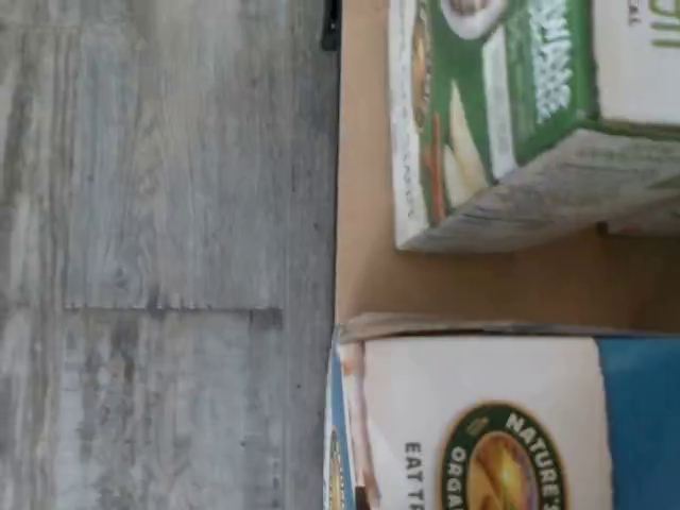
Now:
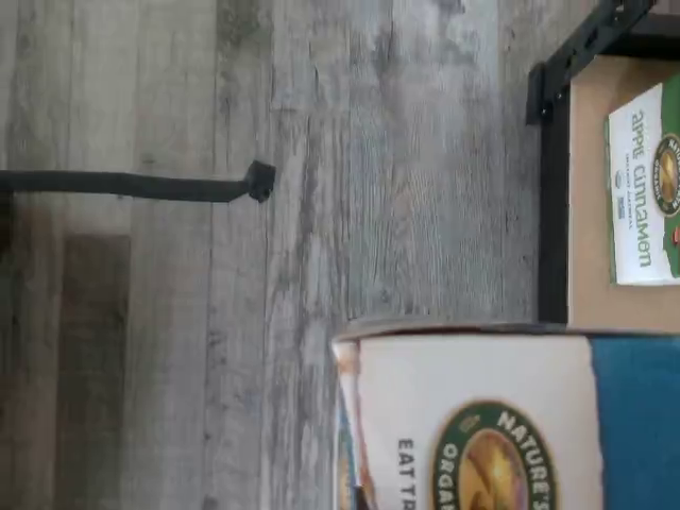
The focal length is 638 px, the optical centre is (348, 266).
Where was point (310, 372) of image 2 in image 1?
[7, 384]
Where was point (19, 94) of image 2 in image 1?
out of view
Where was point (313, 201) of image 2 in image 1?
[23, 147]
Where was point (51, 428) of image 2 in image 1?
out of view
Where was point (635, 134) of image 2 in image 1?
[400, 20]
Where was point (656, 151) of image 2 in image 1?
[412, 36]
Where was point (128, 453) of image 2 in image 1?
out of view
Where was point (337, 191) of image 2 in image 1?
[57, 134]
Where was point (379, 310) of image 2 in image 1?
[111, 299]
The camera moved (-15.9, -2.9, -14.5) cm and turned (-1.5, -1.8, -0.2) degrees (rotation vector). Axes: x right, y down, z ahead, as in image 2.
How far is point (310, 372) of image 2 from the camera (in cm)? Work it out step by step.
Match in image 1: (7, 384)
Lens distortion: small
Corrected for the turn = (7, 384) rotated by (1.5, 1.8, 0.2) degrees = (33, 364)
Disparity in x = 33 - 310 = -277 px
Pixels from centre = 33 - 348 = -315 px
Depth = (focal length * move right - pixels from centre * move ahead) / disparity = (638 * (-15.9) - (-315) * (-14.5)) / (-277) = (-10144.2 - 4567.5) / (-277) = -14711.7 / (-277) = 53.1 cm
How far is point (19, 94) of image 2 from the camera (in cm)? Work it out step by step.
Match in image 1: out of view, so can't triangulate
Depth ≈ 55.2 cm
